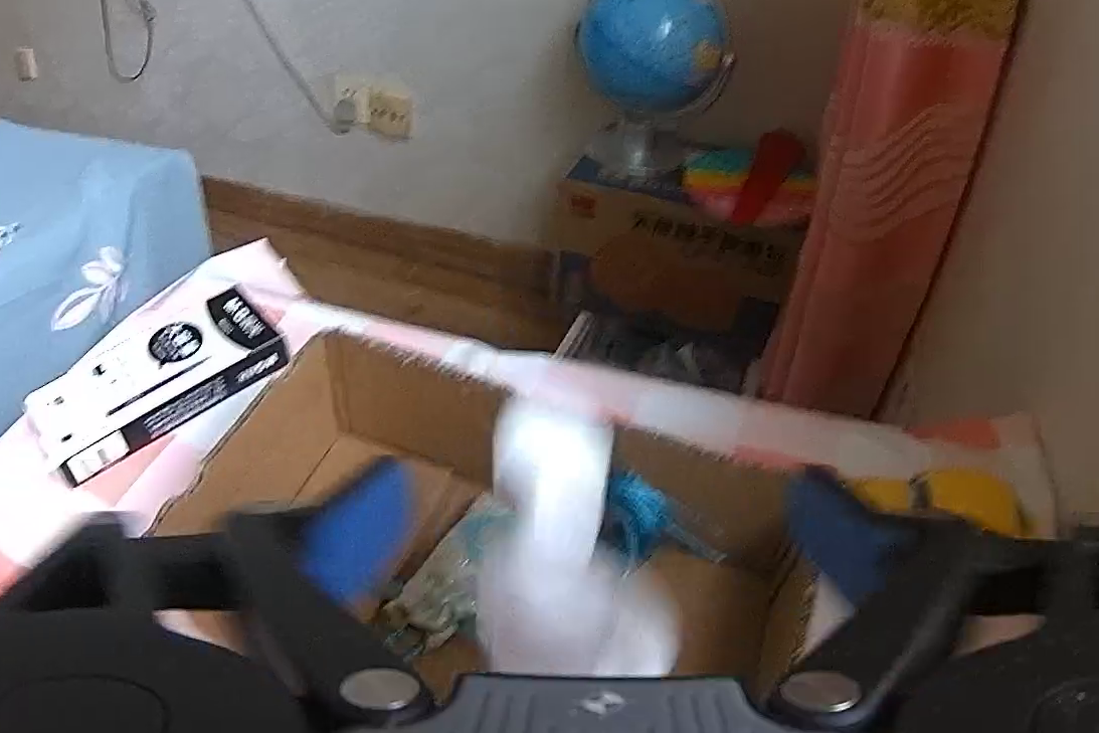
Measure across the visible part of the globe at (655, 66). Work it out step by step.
Actual size ≈ 19.1 cm
Endpoints: (588, 76), (732, 56)
Apparent size = √((732 - 588)² + (76 - 56)²) = 145 px
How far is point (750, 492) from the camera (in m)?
0.289
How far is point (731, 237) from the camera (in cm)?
95.4
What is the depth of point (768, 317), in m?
1.003
